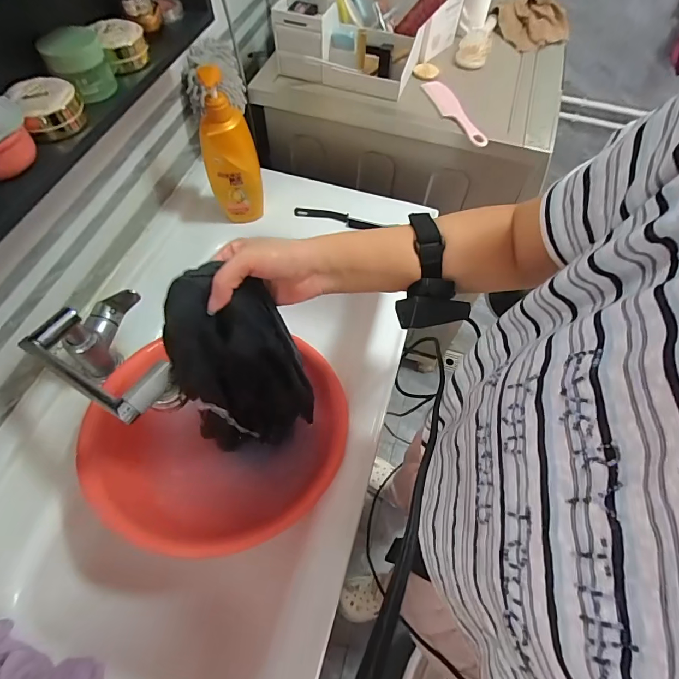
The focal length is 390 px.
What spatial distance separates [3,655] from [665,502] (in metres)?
0.66

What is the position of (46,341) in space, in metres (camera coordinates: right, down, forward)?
(-0.345, 0.002, 0.458)

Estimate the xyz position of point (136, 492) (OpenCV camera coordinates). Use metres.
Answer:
(-0.281, 0.212, 0.540)

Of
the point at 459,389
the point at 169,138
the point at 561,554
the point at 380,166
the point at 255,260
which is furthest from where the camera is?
the point at 380,166

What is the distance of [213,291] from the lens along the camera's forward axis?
33.6 centimetres

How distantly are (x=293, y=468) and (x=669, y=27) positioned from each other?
226.5 centimetres

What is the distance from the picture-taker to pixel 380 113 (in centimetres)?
74.7

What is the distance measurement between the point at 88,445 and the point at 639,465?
0.60m

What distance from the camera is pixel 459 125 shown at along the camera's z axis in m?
0.72

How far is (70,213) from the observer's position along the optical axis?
566 millimetres

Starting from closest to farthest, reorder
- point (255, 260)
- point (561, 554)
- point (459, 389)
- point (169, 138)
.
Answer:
point (561, 554) → point (255, 260) → point (459, 389) → point (169, 138)

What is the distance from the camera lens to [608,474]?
18.6 cm

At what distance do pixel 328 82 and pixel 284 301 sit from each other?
1.977ft

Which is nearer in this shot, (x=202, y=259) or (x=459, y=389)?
(x=459, y=389)

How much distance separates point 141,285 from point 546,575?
0.73 meters

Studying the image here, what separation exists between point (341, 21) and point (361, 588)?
1.43m

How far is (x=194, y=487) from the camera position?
22.48 inches

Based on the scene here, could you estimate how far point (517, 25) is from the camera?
0.88m

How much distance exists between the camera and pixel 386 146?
2.589 feet

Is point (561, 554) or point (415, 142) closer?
point (561, 554)

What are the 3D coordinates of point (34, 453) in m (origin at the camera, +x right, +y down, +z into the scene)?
(-0.428, 0.159, 0.545)

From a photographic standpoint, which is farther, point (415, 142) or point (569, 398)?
point (415, 142)

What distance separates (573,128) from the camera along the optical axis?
193.7cm
